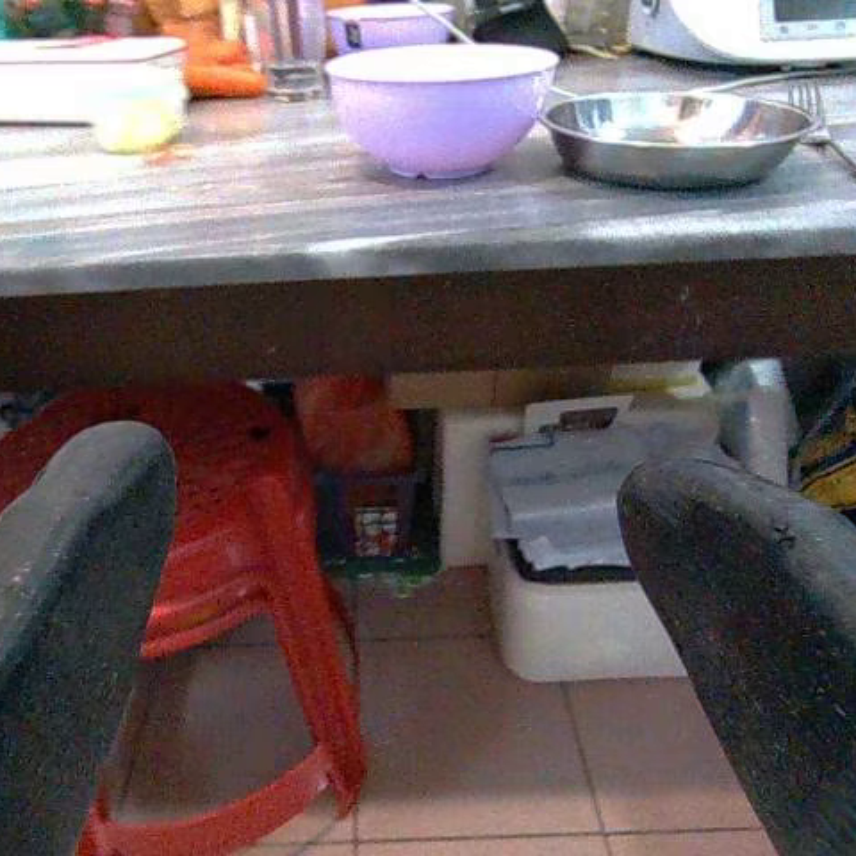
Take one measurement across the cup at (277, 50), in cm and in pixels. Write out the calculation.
Real size ≈ 6.7 cm
Edges: (252, 50), (323, 50)
Apparent size = 323 - 252 = 71 px
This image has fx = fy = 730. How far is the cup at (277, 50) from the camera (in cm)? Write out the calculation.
Depth = focal length · real size / apparent size = 730 · 6.7 / 71 = 68.9 cm
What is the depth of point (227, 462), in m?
0.633
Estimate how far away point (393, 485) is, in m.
1.062
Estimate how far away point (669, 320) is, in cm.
38.3
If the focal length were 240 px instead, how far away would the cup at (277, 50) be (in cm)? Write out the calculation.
Depth = focal length · real size / apparent size = 240 · 6.7 / 71 = 22.6 cm
